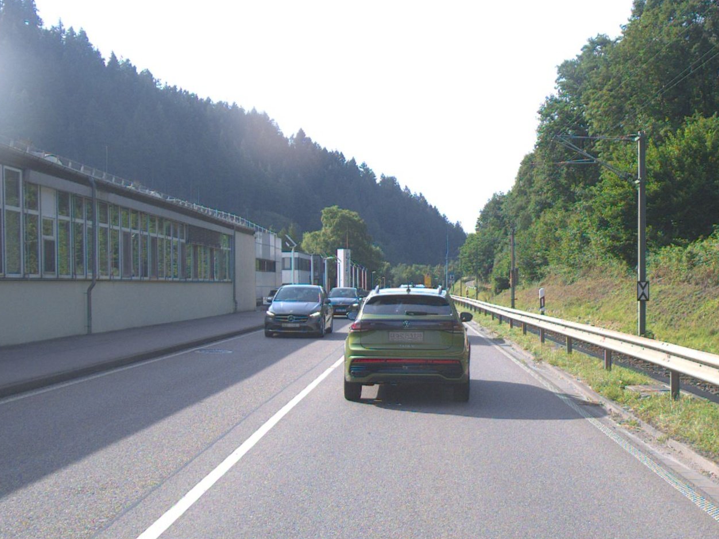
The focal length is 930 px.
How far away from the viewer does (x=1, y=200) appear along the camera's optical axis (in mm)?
20742

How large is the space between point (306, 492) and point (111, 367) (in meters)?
11.1

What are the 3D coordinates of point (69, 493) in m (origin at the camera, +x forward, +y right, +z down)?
(7.03, -2.13, 1.58)

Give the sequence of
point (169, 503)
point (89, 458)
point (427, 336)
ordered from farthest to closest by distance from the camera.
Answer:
point (427, 336)
point (89, 458)
point (169, 503)

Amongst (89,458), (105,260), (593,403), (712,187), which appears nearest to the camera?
(89,458)

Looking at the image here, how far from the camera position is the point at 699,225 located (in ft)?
191

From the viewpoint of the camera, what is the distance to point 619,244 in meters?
59.7

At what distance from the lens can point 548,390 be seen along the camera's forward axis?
550 inches

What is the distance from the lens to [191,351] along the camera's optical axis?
2207 centimetres

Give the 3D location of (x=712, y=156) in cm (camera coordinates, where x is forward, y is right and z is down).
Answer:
(5764, 2247, -690)

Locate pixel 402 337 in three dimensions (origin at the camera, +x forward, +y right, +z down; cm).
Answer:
(1174, 54, 82)

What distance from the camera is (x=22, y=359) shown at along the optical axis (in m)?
17.7

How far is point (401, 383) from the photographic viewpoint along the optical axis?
11.7 meters

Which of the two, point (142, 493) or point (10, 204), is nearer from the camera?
point (142, 493)

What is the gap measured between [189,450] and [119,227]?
2079cm

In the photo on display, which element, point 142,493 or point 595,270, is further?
point 595,270

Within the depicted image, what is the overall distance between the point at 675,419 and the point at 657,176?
50995 millimetres

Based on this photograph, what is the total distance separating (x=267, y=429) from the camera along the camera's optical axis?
10014mm

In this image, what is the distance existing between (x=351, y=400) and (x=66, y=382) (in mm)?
5273

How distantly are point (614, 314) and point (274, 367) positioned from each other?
34872 mm

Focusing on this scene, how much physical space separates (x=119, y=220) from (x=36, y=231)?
3176mm

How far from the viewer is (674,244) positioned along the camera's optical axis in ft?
189

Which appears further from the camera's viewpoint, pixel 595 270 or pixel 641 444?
pixel 595 270
